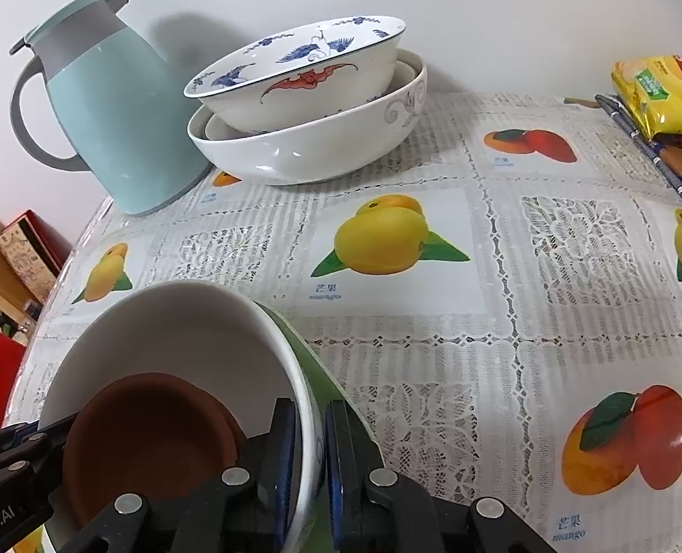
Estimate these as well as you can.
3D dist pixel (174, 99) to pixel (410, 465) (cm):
34
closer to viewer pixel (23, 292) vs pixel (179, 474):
pixel (179, 474)
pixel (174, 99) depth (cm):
27
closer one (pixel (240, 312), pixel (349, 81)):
pixel (240, 312)
